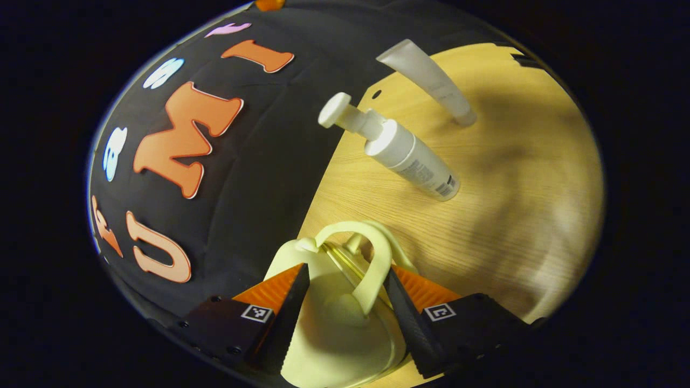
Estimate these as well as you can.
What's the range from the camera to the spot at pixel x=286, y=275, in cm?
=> 11.1 cm
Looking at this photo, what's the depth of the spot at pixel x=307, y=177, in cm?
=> 66.7 cm
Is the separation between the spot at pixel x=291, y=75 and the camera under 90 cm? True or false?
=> true
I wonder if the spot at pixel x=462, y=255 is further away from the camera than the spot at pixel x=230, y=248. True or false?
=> false
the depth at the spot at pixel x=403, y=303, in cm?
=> 8.1 cm
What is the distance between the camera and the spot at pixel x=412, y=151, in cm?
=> 15.5 cm
